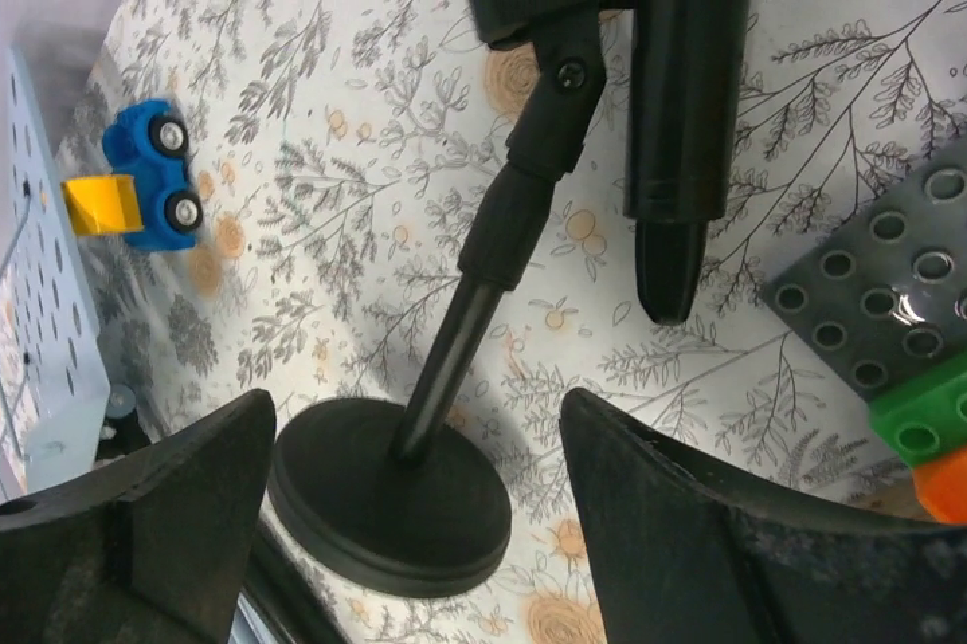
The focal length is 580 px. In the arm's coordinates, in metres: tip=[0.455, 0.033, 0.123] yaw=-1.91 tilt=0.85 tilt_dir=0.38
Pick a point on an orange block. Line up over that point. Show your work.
Orange block: pixel (950, 476)
Where the gripper would land: (593, 308)
Gap right in the image: about 0.114 m
Gap up in the image: about -0.022 m
Image right, in the arm's axes = (cos(yaw), sin(yaw)) = (cos(-1.91), sin(-1.91)) = (-0.333, -0.943)
Image up, in the arm's axes = (-sin(yaw), cos(yaw)) = (0.943, -0.333)
Move = gap right * image right + gap up * image up = 0.114 * (-0.333, -0.943) + (-0.022) * (0.943, -0.333) = (-0.059, -0.100) m
New position = tip + move = (0.455, 0.033) + (-0.059, -0.100) = (0.396, -0.067) m
Length of the move = sqrt((-0.059)^2 + (-0.100)^2) = 0.116 m
Lined up before the move (within 0.02 m)? 0.116 >= 0.02, so no
